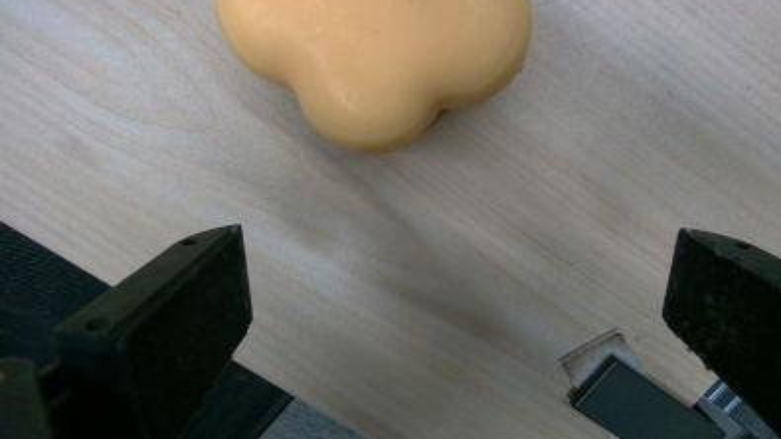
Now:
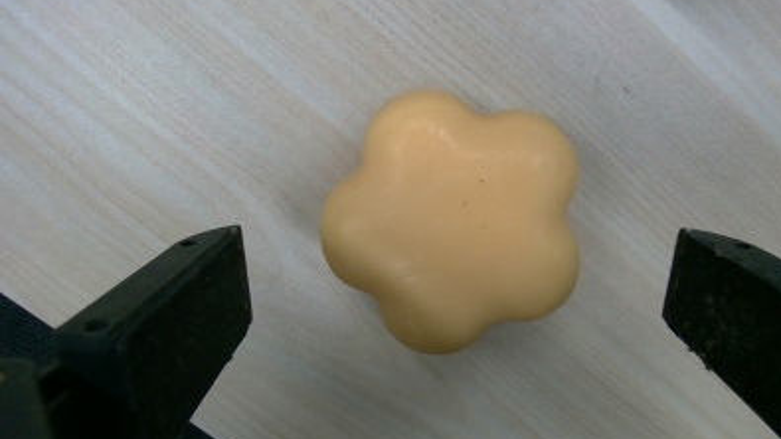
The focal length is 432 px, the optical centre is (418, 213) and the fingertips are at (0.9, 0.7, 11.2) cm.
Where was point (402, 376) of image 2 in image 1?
[366, 230]
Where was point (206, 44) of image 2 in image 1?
out of view
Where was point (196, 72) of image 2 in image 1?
out of view
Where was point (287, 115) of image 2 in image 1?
out of view
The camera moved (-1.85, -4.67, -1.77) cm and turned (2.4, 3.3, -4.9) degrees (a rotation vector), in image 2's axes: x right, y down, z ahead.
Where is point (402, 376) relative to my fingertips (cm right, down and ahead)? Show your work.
Same point in image 1: (366, 230)
Lens distortion: small
Corrected for the turn = (366, 230) rotated by (-2.4, -3.3, 4.9) degrees = (338, 243)
Shift in y = 243 - 376 = -133 px
Pixels from centre = 243 - 213 = 30 px
Depth = (focal length * move down - pixels from centre * move ahead) / shift = (432 * (-4.67) - 30 * (-1.77)) / (-133) = (-2017.44 - (-53.1)) / (-133) = -1964.34 / (-133) = 14.8 cm
Right of the camera = (x - centre x) * depth / focal length = (402 - 418) * 14.8 / 432 = -0.5 cm
Down from the camera = (y - centre y) * depth / focal length = (376 - 213) * 14.8 / 432 = 5.6 cm
From the fingertips = (right, down, depth) - fingertips = (-0.5, 5.6, 14.8) - (0.9, 0.7, 11.2) = (-1.4, 4.9, 3.6) cm
Between the fingers? no
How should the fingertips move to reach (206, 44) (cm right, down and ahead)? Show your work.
Same point in image 1: out of view, so can't triangulate
Estimated depth ~ 12.5 cm
Right of the camera = (x - centre x) * depth / focal length = (206 - 418) * 12.5 / 432 = -6.1 cm
Down from the camera = (y - centre y) * depth / focal length = (44 - 213) * 12.5 / 432 = -4.9 cm
From the fingertips = (right, down, depth) - fingertips = (-6.1, -4.9, 12.5) - (0.9, 0.7, 11.2) = (-7.0, -5.6, 1.3) cm
Between the fingers? no
